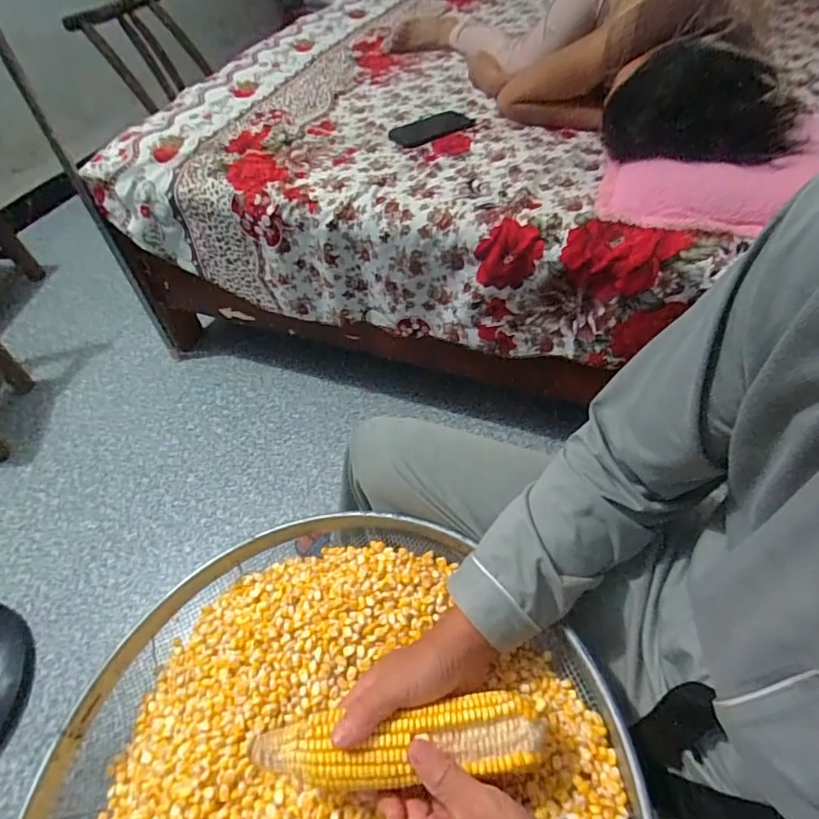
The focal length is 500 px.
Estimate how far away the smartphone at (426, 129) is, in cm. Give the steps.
Opposite edges: (392, 141), (468, 117)
Real size across the line of sight: about 16.5 cm
Apparent size = sqrt((468 - 392)^2 + (141 - 117)^2) = 80 px
Distance = focal length * real size / apparent size = 500 * 16.5 / 80 = 103.1 cm
